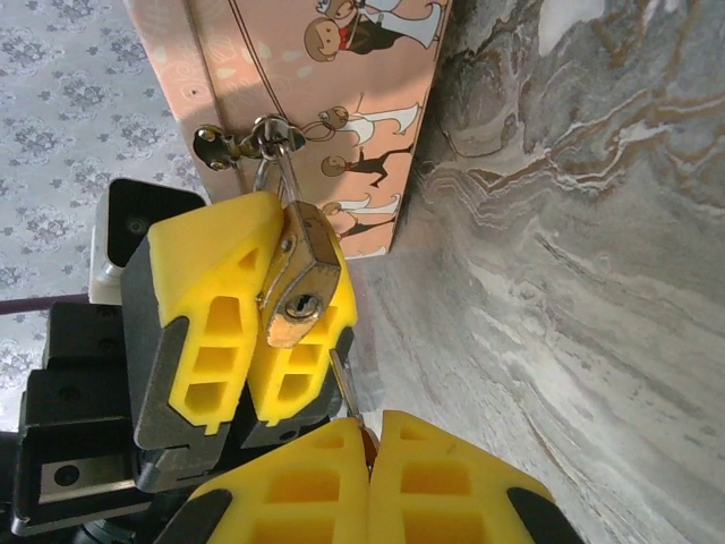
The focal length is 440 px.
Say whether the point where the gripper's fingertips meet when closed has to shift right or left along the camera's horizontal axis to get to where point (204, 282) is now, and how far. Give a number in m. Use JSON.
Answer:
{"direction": "left", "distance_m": 0.040}

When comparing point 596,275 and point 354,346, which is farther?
point 354,346

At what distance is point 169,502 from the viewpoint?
0.154 metres

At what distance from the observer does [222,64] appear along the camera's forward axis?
0.125 metres

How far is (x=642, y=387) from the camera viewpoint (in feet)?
0.290

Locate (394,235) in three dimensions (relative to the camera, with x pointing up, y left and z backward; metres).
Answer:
(0.021, -0.017, -0.247)

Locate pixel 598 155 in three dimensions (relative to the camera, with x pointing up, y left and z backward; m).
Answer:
(0.025, -0.050, -0.093)

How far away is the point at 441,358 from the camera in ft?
0.653

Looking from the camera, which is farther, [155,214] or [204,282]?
[155,214]

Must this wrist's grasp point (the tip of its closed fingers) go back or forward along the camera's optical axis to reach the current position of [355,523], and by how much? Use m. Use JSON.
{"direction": "back", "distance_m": 0.037}

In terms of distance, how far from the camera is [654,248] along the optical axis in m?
0.082

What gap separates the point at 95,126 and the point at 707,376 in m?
0.704

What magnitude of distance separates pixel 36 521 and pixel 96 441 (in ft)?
0.075

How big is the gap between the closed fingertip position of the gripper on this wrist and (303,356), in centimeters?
4.5

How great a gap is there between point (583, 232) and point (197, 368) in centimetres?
10.1

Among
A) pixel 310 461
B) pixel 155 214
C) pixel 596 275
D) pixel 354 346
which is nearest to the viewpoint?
pixel 310 461

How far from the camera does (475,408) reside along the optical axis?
16.9cm

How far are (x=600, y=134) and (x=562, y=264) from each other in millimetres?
32

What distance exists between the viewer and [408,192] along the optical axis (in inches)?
8.54

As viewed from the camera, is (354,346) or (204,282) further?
(354,346)

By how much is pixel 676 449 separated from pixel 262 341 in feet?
0.328

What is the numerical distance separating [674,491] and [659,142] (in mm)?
66

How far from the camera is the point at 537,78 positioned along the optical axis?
0.110 meters

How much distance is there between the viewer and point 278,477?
0.070 meters

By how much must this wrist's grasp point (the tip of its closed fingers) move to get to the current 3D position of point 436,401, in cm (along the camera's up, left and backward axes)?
(-2.6, -3.4, -11.8)

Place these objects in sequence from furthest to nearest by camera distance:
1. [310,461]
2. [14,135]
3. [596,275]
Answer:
[14,135] > [596,275] > [310,461]

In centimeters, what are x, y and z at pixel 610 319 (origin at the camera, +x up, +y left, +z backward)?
(-1.0, -5.3, -9.5)
